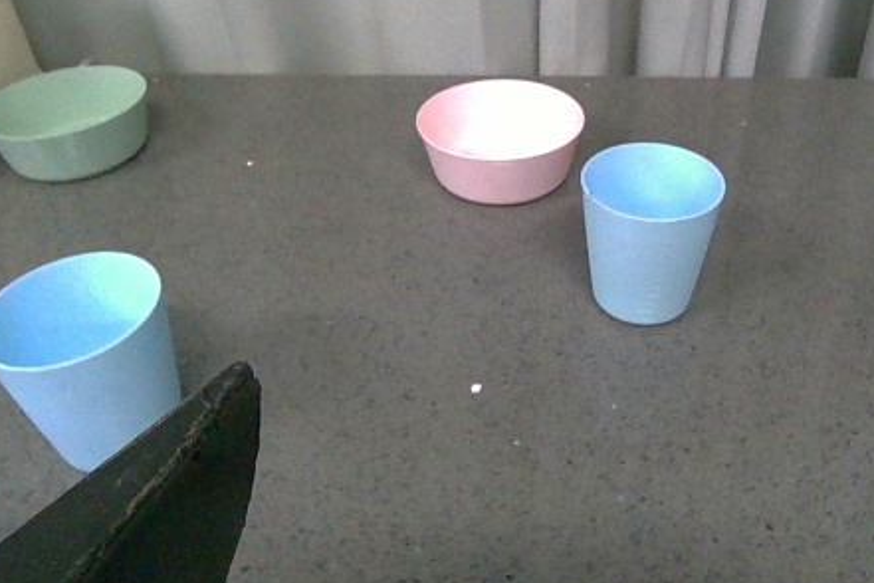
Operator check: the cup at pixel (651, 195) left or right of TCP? Easy: right.
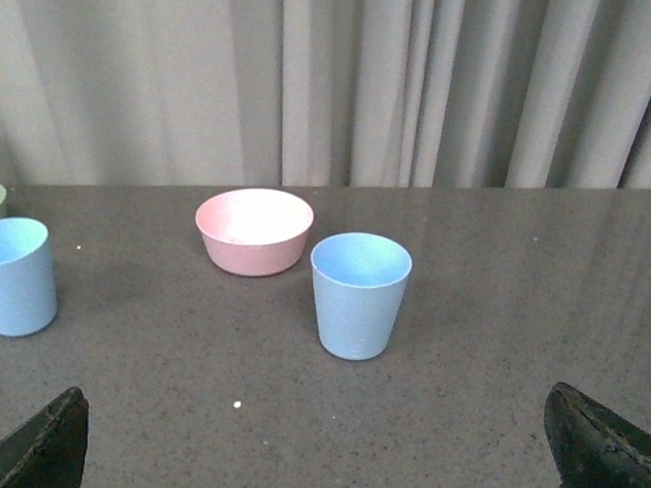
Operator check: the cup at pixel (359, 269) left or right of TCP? Easy: right.
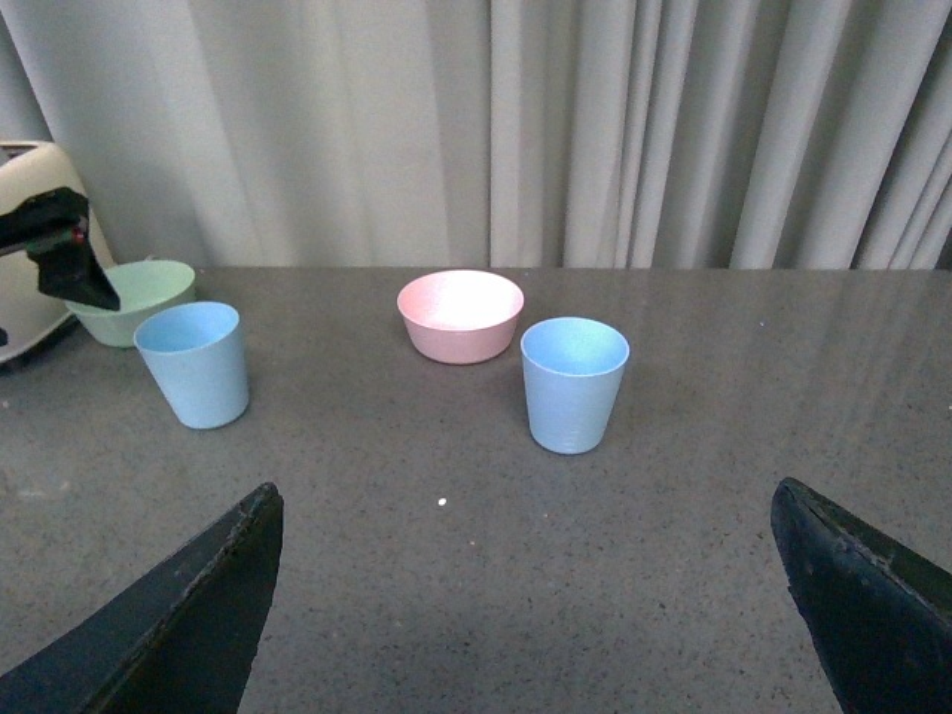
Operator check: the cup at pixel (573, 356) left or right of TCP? Easy: right.
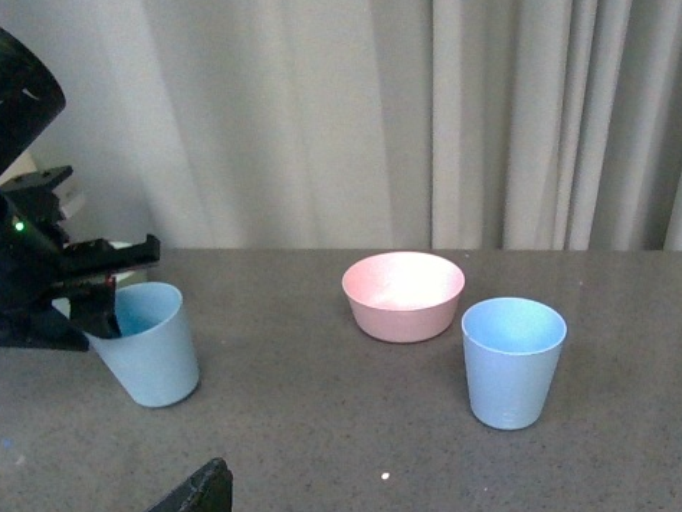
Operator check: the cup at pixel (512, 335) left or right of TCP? Easy: right.
